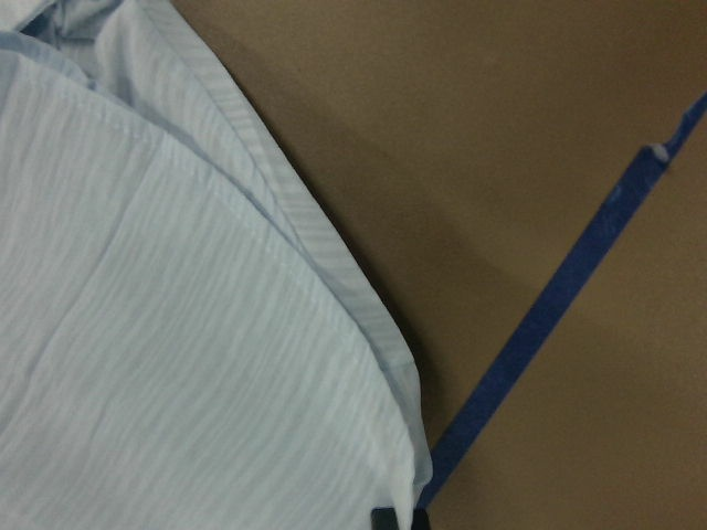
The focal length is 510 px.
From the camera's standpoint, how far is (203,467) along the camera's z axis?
189mm

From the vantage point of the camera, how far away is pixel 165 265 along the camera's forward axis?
0.19 meters

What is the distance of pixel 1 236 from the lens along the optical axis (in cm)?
19.5

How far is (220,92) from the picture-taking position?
0.18m

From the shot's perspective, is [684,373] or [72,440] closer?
[684,373]

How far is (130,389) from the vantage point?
0.636 feet

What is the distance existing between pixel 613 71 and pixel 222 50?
0.13 metres

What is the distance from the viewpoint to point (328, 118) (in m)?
0.17

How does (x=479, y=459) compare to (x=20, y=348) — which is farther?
(x=20, y=348)

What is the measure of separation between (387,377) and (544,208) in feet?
0.25

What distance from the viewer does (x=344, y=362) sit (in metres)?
0.17

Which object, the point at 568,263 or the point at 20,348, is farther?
the point at 20,348

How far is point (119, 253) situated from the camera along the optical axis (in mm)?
189

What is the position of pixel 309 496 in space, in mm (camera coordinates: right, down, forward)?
(-16, 82, 179)

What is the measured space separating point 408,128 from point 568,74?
0.173 feet

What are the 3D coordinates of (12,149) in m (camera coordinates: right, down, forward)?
(-0.129, -0.043, 0.191)

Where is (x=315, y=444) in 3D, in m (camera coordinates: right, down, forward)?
(-0.014, 0.063, 0.178)

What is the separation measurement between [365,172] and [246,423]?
99 mm

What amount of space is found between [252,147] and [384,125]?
47 mm

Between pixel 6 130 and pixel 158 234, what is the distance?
71 millimetres

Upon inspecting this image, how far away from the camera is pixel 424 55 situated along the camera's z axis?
16.8 cm
